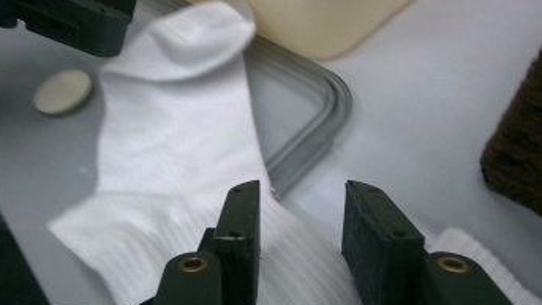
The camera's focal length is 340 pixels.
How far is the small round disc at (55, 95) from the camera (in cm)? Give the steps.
Actual size: about 3.7 cm
Opposite edges: (34, 106), (91, 78)
Size in the image = sqrt((91 - 34)^2 + (106 - 78)^2) = 64 px
Distance = focal length * actual size / size in the image = 340 * 3.7 / 64 = 19.7 cm
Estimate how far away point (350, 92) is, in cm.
17.8
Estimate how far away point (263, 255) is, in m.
0.12
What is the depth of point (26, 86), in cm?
22.2
